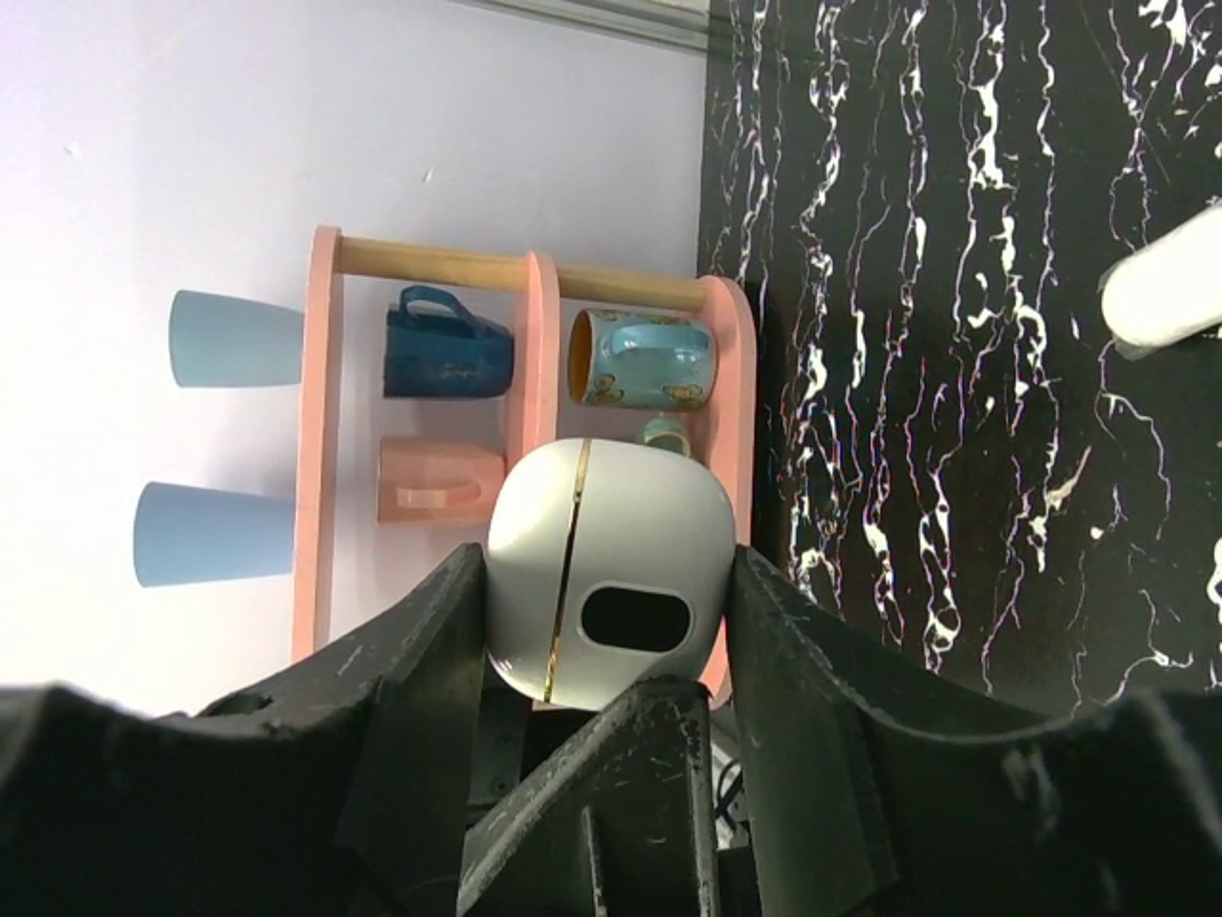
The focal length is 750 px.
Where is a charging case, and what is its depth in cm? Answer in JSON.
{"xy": [613, 533], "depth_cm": 12.7}
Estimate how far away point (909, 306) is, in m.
0.460
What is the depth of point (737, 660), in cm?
12.5
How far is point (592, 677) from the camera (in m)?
0.135
